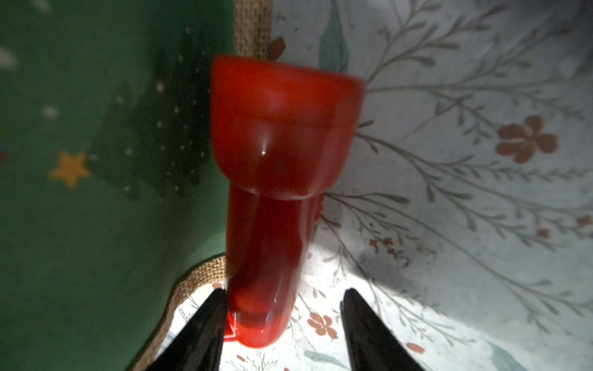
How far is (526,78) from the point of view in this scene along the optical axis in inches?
2.39

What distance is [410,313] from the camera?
10.0 centimetres

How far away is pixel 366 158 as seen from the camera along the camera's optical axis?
8.4 centimetres

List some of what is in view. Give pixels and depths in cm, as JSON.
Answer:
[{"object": "red flashlight", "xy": [282, 144], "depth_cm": 5.3}]

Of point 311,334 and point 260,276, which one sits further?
point 311,334

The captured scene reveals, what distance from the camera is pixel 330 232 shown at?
0.101 meters

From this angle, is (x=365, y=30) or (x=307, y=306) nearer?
(x=365, y=30)

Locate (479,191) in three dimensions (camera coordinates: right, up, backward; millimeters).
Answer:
(68, -3, -74)

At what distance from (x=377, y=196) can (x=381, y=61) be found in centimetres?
4.7

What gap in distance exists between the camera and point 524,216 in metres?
0.071

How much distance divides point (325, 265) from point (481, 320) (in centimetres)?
6.8

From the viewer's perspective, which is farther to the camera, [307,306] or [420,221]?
[307,306]

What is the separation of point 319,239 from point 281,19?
9.1 cm

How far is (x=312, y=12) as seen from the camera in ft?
0.247

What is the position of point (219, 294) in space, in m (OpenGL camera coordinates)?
(-0.028, -0.043, -0.085)

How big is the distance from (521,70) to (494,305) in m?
0.082

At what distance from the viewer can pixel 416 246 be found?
0.088 m

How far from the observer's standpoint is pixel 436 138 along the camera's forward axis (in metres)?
0.073
